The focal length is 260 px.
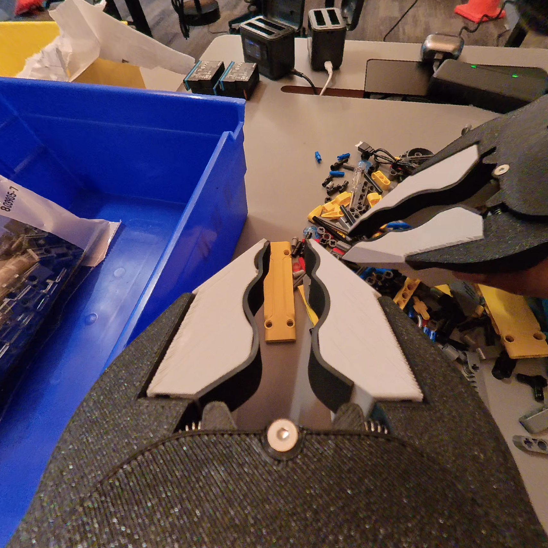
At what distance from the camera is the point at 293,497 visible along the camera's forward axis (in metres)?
0.044

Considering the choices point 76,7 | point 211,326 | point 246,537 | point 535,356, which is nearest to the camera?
point 246,537

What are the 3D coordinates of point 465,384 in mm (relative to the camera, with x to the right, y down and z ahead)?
(49, 28, 63)

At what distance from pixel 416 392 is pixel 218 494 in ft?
0.161

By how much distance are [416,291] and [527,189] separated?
0.105 meters

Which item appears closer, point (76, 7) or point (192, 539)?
point (192, 539)

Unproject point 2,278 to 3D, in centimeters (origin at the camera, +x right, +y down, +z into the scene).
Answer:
(-18.5, 0.3, 18.9)

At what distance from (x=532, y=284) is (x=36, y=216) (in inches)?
13.03

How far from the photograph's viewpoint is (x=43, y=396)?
0.634 ft

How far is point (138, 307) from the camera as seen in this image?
0.106 m

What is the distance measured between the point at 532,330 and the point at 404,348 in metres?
0.169

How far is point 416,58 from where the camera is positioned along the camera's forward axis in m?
0.392

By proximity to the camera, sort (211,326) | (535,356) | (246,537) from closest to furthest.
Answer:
1. (246,537)
2. (211,326)
3. (535,356)

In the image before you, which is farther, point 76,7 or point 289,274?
point 76,7

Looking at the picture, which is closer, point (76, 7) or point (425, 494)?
point (425, 494)

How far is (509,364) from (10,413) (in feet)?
1.131

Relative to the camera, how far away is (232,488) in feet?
0.150

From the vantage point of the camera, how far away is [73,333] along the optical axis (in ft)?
0.701

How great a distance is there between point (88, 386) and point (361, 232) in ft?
0.777

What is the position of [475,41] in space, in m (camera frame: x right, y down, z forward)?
(1.576, -1.802, 1.893)

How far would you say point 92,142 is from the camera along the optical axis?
0.773 feet

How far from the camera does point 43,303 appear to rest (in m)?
0.204

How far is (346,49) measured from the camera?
0.417m
